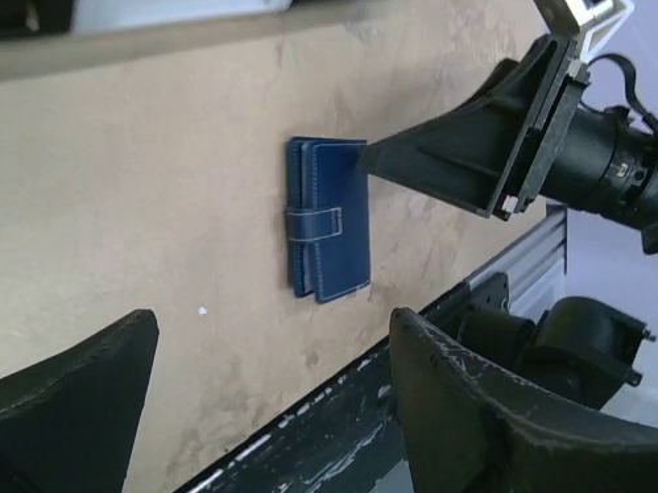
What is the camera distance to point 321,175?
0.325m

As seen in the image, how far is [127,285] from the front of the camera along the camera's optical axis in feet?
0.840

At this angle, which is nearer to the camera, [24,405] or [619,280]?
[24,405]

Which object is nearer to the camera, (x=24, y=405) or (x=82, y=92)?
(x=24, y=405)

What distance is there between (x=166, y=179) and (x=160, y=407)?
126mm

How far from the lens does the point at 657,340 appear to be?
1.378ft

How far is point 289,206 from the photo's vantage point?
0.330 metres

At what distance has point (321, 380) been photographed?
38.2 cm

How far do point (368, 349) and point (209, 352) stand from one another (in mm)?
161

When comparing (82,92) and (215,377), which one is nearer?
(82,92)

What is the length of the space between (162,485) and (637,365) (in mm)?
351

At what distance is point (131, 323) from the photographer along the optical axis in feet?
0.406

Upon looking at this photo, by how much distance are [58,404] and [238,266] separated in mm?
227

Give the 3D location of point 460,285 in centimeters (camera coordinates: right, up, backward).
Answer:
(13.1, -3.9, -52.3)

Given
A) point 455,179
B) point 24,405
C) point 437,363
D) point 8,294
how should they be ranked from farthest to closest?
point 455,179 → point 8,294 → point 437,363 → point 24,405

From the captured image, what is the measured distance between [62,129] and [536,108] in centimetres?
23.7

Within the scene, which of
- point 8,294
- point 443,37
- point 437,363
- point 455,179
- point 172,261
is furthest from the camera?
point 443,37

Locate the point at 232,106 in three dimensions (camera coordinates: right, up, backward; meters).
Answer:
(-0.056, 0.081, -0.291)

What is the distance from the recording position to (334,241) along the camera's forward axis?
0.342 metres

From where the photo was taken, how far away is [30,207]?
0.711ft

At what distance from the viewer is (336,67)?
353mm

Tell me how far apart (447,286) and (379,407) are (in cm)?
14.1

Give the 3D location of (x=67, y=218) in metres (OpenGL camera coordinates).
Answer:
(-0.121, 0.013, -0.229)
